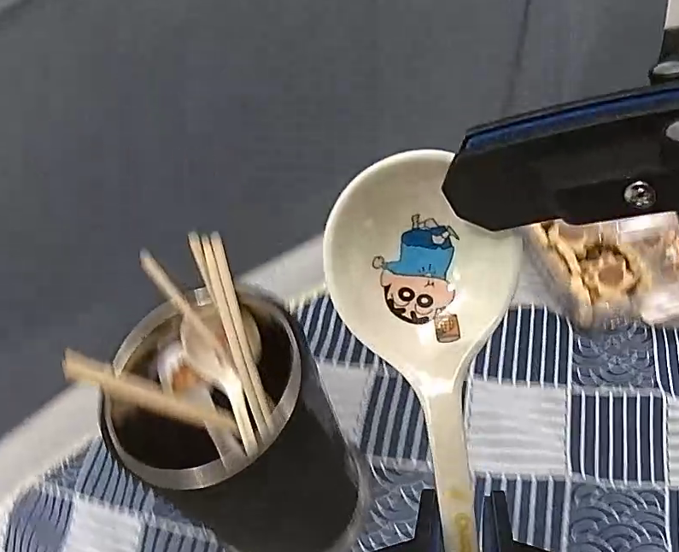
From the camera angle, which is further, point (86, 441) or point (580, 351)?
point (86, 441)

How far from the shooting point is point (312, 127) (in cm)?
41.0

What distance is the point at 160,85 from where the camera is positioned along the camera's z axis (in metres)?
0.33

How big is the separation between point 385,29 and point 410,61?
0.133 ft

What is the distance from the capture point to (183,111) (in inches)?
13.66

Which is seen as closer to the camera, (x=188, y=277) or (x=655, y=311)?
(x=655, y=311)

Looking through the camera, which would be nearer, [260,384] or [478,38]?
[260,384]

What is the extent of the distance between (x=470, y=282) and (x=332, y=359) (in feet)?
0.98

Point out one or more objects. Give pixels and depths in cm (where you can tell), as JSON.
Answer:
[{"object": "black utensil cup", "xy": [255, 437]}, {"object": "ceramic spoon", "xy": [424, 283], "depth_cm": 11.8}, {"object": "snack bag", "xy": [623, 274], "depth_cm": 36.8}]

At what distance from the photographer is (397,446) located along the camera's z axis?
0.35 meters

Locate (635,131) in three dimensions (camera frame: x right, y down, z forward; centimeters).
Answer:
(4.6, -2.5, 7.3)

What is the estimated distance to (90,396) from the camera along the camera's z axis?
43.4 cm

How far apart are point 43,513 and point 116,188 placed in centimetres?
26.5

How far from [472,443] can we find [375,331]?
0.26m

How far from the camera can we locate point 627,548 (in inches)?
10.43

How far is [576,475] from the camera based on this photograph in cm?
30.7

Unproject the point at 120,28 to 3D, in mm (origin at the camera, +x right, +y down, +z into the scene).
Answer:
(-143, -158, 286)

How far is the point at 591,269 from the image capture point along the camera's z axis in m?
0.38
